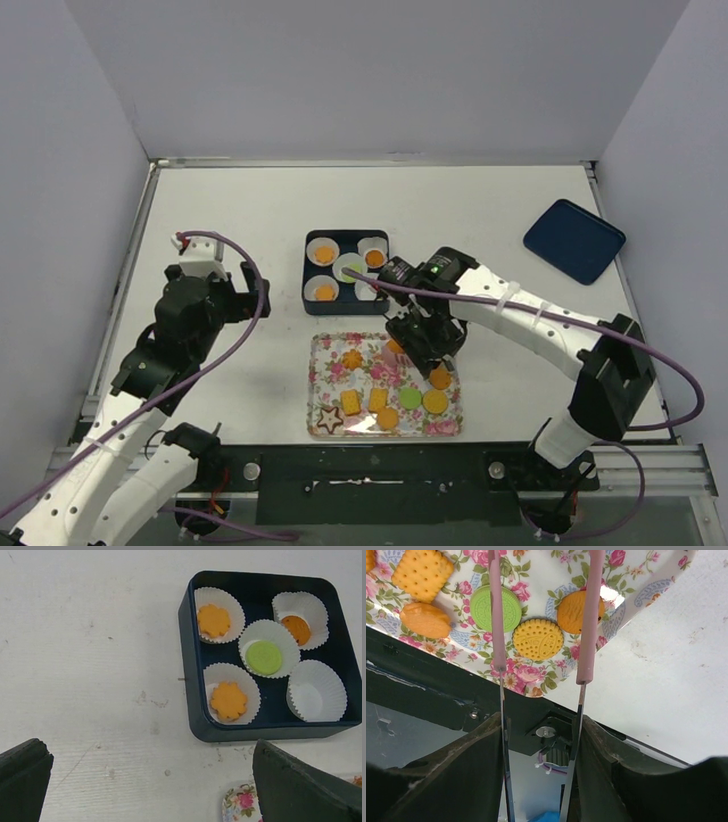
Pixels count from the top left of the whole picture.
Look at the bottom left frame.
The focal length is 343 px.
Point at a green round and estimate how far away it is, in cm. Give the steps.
Location: (263, 657)
Edge pixels: (253, 644), (275, 673)
Apparent span = √((275 − 253)² + (673 − 644)²) = 36 px
Physical span ≈ 4.4 cm
Distance from the camera = focal length × physical span ÷ apparent span = 343 × 4.4 ÷ 36 = 41.9 cm
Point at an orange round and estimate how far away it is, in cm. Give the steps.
Location: (297, 630)
Edge pixels: (289, 616), (307, 640)
Apparent span = √((307 − 289)² + (640 − 616)²) = 30 px
Physical span ≈ 4.0 cm
Distance from the camera = focal length × physical span ÷ apparent span = 343 × 4.0 ÷ 30 = 45.7 cm
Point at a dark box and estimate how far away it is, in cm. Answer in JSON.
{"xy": [273, 729], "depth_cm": 34.6}
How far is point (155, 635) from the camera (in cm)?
41.2
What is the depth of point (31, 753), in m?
0.128
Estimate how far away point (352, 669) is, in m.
0.383
